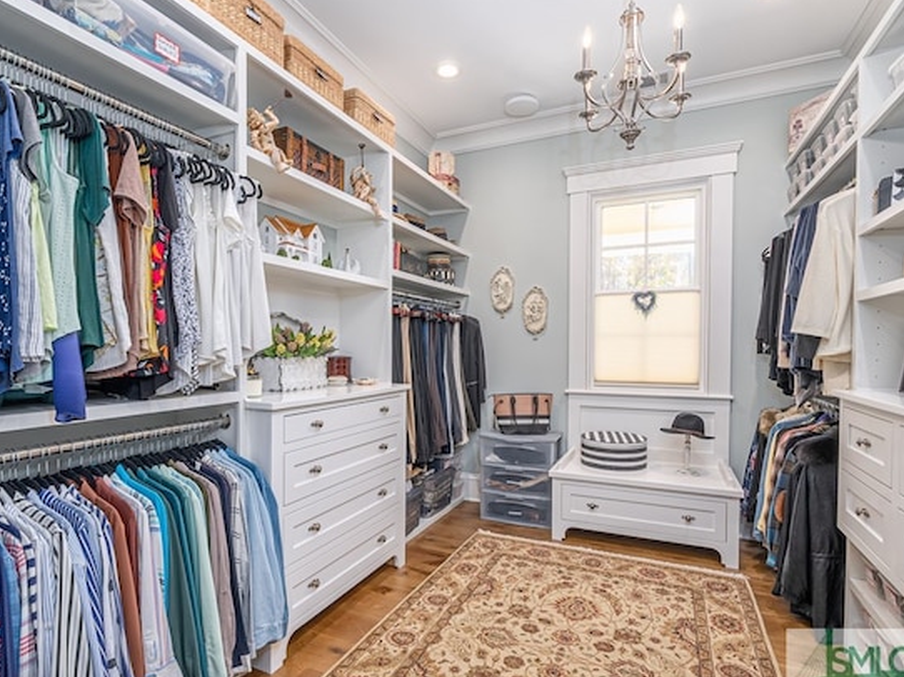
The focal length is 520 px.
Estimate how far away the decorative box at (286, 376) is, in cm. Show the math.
Edge pixels: (256, 371), (326, 369)
Physical size ≈ 29.9 cm
Apparent size = sqrt((326 - 256)^2 + (371 - 369)^2) = 70 px
Depth = focal length * physical size / apparent size = 520 * 29.9 / 70 = 222.1 cm
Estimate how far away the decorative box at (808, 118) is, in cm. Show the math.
Edge pixels: (830, 92), (787, 151)
Physical size ≈ 40.8 cm
Apparent size = sqrt((830 - 787)^2 + (151 - 92)^2) = 73 px
Depth = focal length * physical size / apparent size = 520 * 40.8 / 73 = 290.6 cm
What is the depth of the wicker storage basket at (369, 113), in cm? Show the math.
Edge pixels: (343, 94), (395, 135)
Physical size ≈ 34.5 cm
Apparent size = sqrt((395 - 343)^2 + (135 - 94)^2) = 66 px
Depth = focal length * physical size / apparent size = 520 * 34.5 / 66 = 271.8 cm
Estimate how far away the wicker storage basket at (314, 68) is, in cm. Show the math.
Edge pixels: (286, 35), (342, 109)
Physical size ≈ 40.9 cm
Apparent size = sqrt((342 - 286)^2 + (109 - 35)^2) = 93 px
Depth = focal length * physical size / apparent size = 520 * 40.9 / 93 = 228.7 cm
